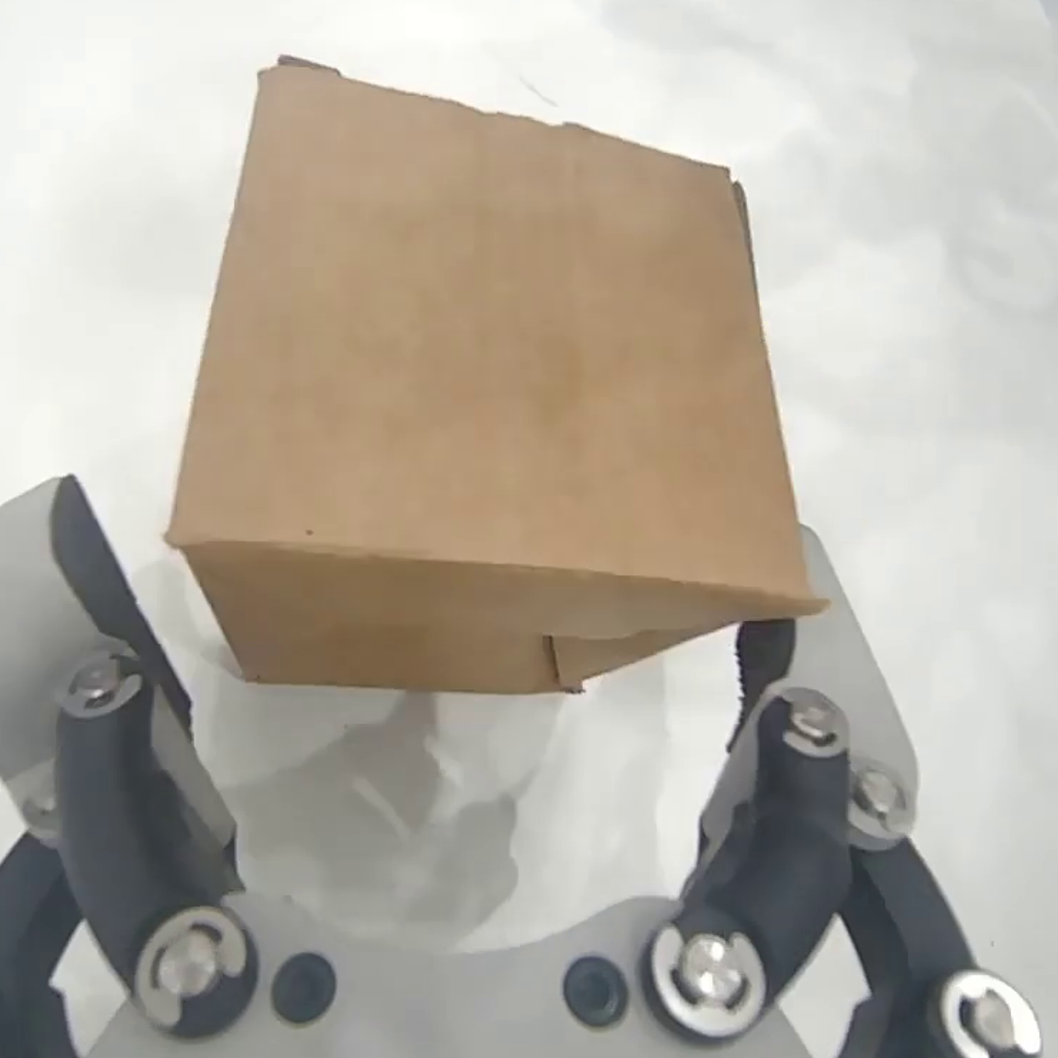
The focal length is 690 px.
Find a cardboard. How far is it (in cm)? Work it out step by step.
Position in the image: (487, 440)
Opposite edges: (203, 355), (787, 472)
Apparent size = sqrt((787 - 203)^2 + (472 - 355)^2) = 596 px
True size ≈ 7.6 cm
Depth = focal length * true size / apparent size = 690 * 7.6 / 596 = 8.8 cm
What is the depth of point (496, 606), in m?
0.091
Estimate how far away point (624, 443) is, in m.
0.087
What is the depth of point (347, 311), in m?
0.086
